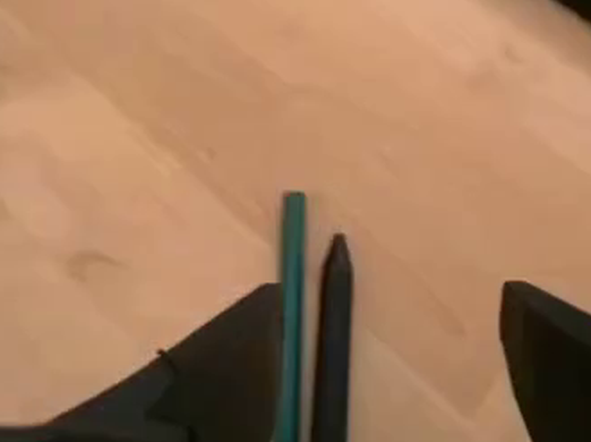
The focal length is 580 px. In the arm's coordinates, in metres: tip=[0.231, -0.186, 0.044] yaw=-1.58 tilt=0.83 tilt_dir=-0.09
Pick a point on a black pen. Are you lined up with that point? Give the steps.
Black pen: at (330, 383)
Going straight down, the gripper lands at: (354, 366)
Gap right in the picture ≈ -0.007 m
Gap up in the picture ≈ -0.005 m
Picture right, in the arm's axes = (cos(yaw), sin(yaw)) = (cos(-1.58), sin(-1.58)) = (-0.009, -1.000)
Picture up, in the arm's axes = (-sin(yaw), cos(yaw)) = (1.000, -0.009)
Move = gap right × picture right + gap up × picture up = -0.007 × (-0.009, -1.000) + (-0.005) × (1.000, -0.009) = (-0.005, 0.007) m
Goal = tip + move = (0.231, -0.186) + (-0.005, 0.007) = (0.226, -0.179) m
Distance to move = √((-0.005)² + 0.007²) = 0.009 m
Lined up (within 0.02 m)? 0.009 < 0.02, so yes
